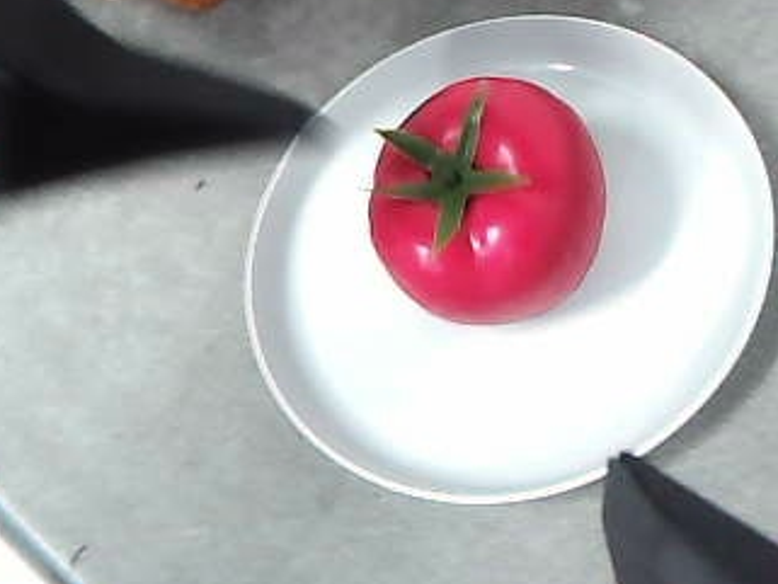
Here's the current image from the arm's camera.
[request] How far is the plate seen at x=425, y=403 from the end of the gripper fingers in centimeters? Roughly is fine.
[reply] roughly 27 centimetres
[request] How far is the tomato from the end of the gripper fingers in centimeters? Roughly is fine.
[reply] roughly 23 centimetres
